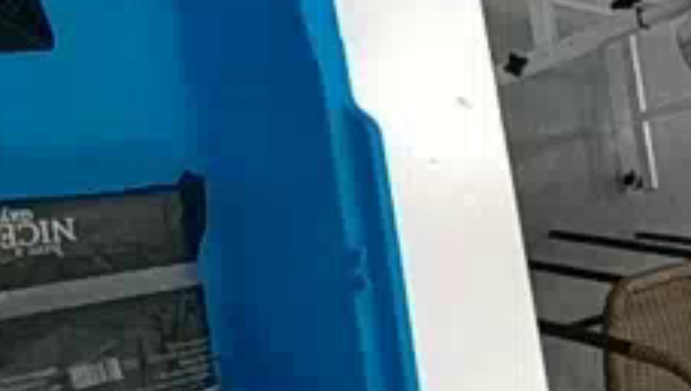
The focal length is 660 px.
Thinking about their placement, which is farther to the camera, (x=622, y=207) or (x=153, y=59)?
(x=622, y=207)

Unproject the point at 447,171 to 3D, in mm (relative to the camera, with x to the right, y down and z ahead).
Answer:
(54, -13, 363)

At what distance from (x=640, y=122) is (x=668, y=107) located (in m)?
0.147

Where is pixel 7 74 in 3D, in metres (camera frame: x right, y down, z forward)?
(-0.113, -0.041, 0.213)

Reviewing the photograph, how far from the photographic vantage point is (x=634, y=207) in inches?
83.35

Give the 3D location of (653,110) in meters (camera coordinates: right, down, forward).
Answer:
(0.882, -0.242, 1.985)

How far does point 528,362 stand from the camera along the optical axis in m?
0.383

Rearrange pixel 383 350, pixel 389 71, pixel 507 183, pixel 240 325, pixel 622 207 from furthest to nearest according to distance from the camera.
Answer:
pixel 622 207 > pixel 507 183 > pixel 389 71 > pixel 240 325 > pixel 383 350

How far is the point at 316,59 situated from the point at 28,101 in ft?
0.323

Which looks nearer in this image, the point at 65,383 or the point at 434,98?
the point at 65,383

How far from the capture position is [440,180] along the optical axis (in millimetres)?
359

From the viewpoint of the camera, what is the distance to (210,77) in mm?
249

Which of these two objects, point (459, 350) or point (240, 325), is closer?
point (240, 325)

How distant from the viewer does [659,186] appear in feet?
7.341

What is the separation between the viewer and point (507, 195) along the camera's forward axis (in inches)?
15.46

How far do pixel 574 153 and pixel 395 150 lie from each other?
5.607 ft

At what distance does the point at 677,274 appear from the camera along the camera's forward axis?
1233 mm

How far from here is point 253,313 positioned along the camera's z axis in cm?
23.9

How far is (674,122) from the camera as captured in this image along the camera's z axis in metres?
2.386

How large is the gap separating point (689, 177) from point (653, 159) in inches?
10.63

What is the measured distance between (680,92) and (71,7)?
247.6 cm

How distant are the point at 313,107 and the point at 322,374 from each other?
3.47 inches

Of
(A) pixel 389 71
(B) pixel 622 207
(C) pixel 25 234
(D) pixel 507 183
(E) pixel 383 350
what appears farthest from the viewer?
(B) pixel 622 207
